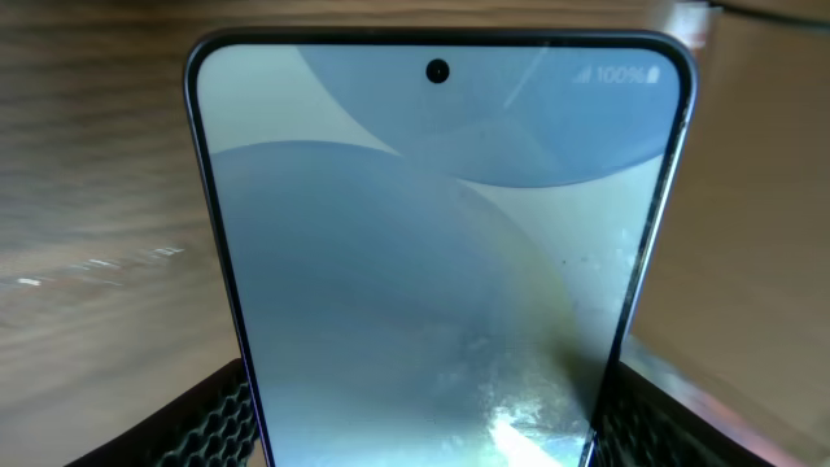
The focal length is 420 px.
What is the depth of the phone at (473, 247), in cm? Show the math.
Real span ≈ 7.5 cm
Edges: (218, 247), (650, 247)
Span in pixels = 650 - 218 = 432 px
Depth = focal length * real span / span in pixels = 420 * 7.5 / 432 = 7.3 cm
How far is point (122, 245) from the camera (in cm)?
15.3
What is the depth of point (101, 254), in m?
0.149
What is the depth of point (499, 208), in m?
0.070
